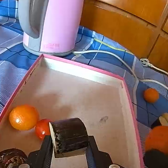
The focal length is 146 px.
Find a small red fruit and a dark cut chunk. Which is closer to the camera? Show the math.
Small red fruit: at (43, 129), depth ≈ 17.3 cm
Dark cut chunk: at (69, 137), depth ≈ 10.2 cm
Depths: 10.2 < 17.3
Closer to the camera: dark cut chunk
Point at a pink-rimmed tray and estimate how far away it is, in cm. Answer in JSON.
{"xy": [101, 102], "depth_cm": 27.0}
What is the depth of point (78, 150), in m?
0.11
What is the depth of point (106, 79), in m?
0.30
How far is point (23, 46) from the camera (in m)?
0.36
